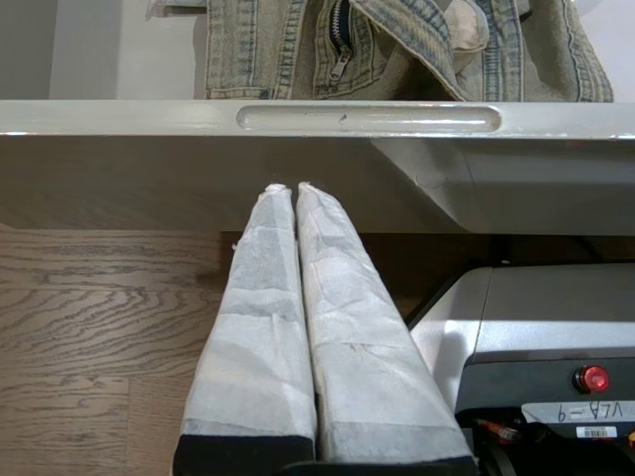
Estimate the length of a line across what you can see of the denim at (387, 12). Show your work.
Real size ≈ 27.2 cm
Edges: (208, 12), (576, 12)
Size in pixels = 576 - 208 = 368 px
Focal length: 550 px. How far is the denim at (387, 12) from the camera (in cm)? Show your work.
Depth = focal length * real size / size in pixels = 550 * 27.2 / 368 = 40.7 cm
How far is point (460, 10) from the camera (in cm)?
39.8
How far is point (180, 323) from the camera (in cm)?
80.5
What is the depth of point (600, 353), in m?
0.545
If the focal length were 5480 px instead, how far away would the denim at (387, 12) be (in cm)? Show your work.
Depth = focal length * real size / size in pixels = 5480 * 27.2 / 368 = 405.0 cm
